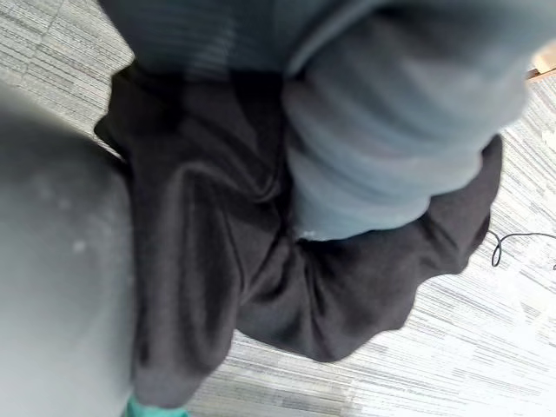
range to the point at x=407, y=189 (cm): 9.9
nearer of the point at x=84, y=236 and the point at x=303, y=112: point at x=303, y=112
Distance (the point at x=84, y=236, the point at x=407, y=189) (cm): 15.3
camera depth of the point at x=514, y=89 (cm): 7.8
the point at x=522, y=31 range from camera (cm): 6.7
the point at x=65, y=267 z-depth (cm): 12.9
